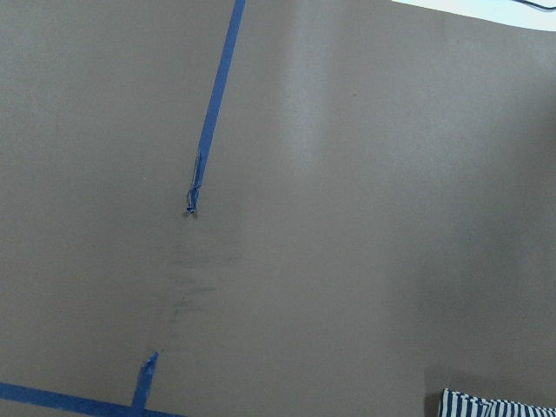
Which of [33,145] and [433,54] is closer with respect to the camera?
[33,145]

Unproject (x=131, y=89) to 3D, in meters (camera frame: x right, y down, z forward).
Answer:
(-0.128, -0.107, 0.353)

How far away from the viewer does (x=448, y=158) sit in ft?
1.164

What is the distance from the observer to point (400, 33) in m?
0.392

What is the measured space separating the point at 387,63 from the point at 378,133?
75 mm

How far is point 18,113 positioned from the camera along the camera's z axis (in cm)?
34.0

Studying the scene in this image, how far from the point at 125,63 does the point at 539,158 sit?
1.245 ft

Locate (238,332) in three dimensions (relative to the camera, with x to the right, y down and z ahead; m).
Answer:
(-0.030, 0.090, 0.300)

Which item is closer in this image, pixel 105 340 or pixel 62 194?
pixel 105 340

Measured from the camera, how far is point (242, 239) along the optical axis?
32.1 centimetres

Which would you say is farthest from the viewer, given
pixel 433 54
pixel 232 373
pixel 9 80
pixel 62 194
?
pixel 433 54

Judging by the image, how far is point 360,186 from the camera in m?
0.341

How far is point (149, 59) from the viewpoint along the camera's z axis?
1.193 ft

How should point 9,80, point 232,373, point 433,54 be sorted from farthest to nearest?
point 433,54
point 9,80
point 232,373

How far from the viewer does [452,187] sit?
0.347 meters

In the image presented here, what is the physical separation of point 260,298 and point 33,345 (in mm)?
165

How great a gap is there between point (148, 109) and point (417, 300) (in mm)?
273

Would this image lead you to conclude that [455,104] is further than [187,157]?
Yes

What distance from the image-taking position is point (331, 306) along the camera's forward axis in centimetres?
31.0

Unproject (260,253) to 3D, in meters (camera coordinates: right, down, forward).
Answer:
(-0.014, 0.033, 0.318)

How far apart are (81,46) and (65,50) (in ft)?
0.046

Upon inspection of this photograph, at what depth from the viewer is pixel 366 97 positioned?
0.367 m

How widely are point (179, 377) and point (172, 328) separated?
3.4cm
